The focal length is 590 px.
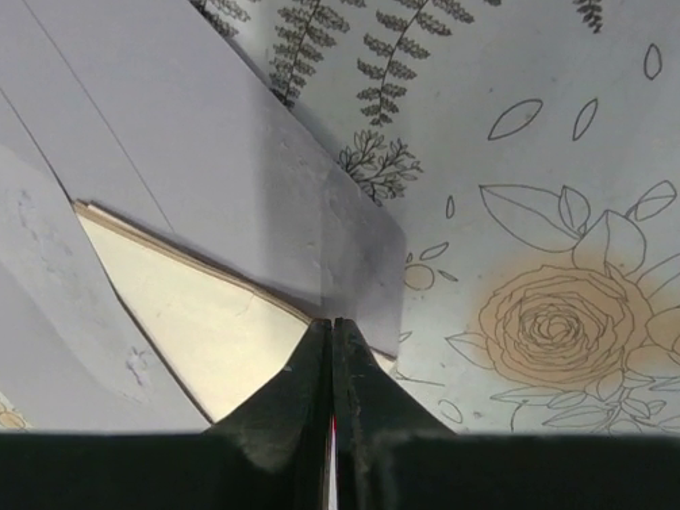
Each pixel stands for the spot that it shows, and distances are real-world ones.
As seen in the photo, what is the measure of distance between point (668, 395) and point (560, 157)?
0.075 meters

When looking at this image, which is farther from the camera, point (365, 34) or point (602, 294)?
point (602, 294)

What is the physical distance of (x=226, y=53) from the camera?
0.124 m

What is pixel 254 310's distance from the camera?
16.4 centimetres

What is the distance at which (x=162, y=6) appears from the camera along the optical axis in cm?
12.1

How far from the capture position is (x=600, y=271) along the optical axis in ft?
0.442

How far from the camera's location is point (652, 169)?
0.119 meters

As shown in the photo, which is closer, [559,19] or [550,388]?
[559,19]

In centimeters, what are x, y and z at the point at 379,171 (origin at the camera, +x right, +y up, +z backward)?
(0.9, 1.9, -13.3)

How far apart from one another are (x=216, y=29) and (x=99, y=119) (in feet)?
0.130

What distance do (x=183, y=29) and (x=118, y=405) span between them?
0.455 feet

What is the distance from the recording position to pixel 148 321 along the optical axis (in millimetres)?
176

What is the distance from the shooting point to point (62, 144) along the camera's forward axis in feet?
0.478

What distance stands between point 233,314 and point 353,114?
71 mm

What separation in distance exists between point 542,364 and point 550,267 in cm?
3.2

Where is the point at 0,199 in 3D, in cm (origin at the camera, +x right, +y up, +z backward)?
(-9.5, 1.5, -16.2)

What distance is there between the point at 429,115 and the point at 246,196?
0.049m

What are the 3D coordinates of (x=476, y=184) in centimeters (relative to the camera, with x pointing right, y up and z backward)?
(3.0, 1.5, -12.9)

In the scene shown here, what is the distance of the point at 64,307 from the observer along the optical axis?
182mm

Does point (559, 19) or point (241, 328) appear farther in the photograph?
point (241, 328)

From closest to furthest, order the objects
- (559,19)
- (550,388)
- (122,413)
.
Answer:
(559,19), (550,388), (122,413)

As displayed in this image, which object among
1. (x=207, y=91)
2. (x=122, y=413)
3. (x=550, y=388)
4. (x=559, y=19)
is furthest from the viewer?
(x=122, y=413)

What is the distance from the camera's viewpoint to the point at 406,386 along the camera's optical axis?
0.170m
